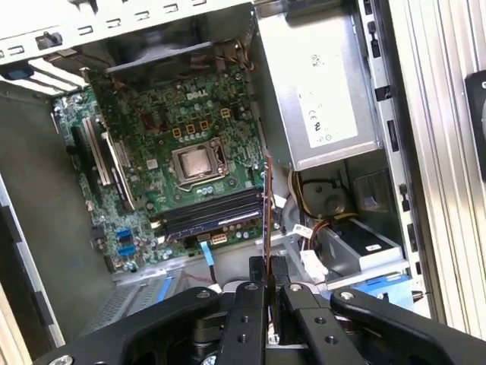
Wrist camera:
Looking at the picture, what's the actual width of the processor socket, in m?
0.069 m
